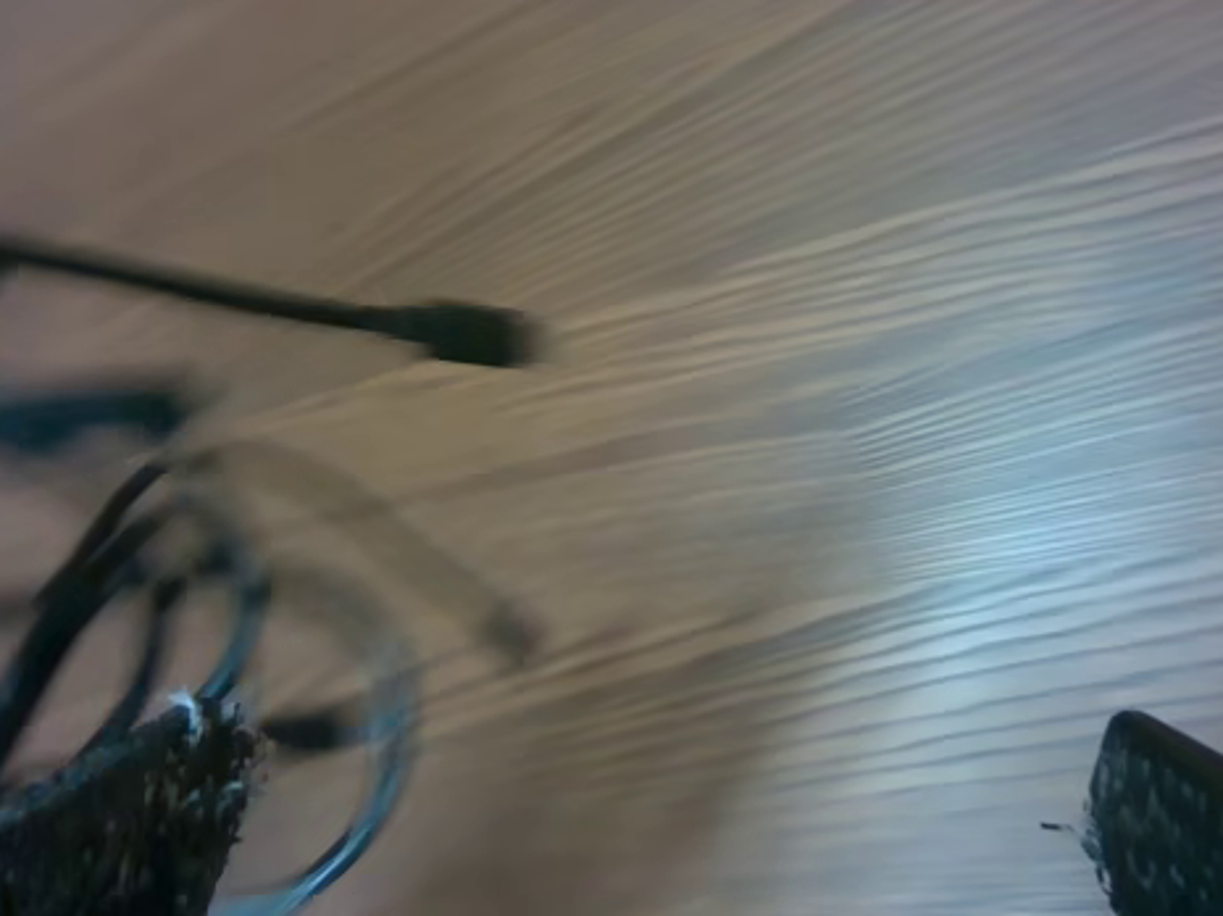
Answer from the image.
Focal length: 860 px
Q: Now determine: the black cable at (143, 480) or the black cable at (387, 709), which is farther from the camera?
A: The black cable at (143, 480)
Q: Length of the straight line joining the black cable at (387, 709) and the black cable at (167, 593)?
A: About 211 mm
